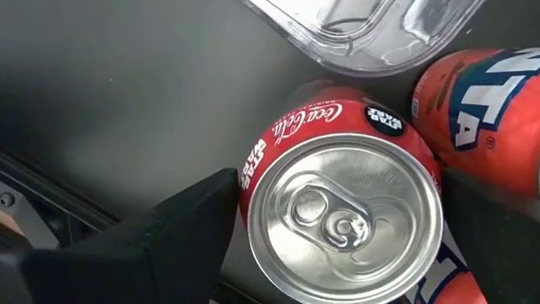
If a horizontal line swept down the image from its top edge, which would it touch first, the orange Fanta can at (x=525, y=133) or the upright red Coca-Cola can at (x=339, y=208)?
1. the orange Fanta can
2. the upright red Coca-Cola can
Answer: 1. the orange Fanta can
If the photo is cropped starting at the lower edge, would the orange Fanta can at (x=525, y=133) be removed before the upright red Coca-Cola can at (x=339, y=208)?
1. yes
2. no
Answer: 2. no
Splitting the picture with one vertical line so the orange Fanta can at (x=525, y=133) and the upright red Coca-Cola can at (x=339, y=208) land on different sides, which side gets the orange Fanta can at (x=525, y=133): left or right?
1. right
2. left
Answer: 1. right
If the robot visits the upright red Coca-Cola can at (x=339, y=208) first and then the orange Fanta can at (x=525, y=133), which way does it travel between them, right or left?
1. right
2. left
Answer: 1. right
